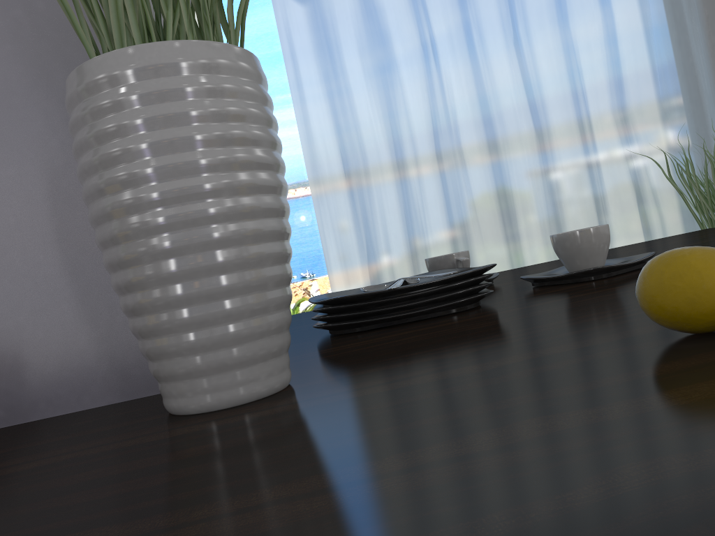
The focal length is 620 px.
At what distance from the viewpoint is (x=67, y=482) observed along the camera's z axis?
313mm

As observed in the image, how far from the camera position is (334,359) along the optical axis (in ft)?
1.81

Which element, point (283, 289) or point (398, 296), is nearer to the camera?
point (283, 289)

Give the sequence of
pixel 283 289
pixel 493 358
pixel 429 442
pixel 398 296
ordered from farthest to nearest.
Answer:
1. pixel 398 296
2. pixel 283 289
3. pixel 493 358
4. pixel 429 442

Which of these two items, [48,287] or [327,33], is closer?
[48,287]

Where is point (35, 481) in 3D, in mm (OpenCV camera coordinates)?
(-170, 113, 327)

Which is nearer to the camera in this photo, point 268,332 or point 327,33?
point 268,332

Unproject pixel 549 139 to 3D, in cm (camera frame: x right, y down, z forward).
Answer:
(115, -76, 369)

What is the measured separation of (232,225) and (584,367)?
23 centimetres

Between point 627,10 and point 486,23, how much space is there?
0.87 meters

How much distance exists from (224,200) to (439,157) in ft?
10.7

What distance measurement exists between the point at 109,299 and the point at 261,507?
0.39m

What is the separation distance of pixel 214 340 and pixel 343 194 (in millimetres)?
3138

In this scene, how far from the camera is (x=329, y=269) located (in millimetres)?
3574

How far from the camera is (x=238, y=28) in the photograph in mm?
464

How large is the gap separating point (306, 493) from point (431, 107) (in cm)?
353

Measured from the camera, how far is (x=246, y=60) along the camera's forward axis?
437 millimetres

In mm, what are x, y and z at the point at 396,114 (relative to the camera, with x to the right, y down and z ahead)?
(230, -896, 3602)

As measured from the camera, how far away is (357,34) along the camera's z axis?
3538mm

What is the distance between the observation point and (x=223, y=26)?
468 mm

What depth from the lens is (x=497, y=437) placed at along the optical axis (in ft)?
0.81

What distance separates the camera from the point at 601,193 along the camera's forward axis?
146 inches

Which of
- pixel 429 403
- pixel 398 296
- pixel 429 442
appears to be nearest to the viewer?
pixel 429 442
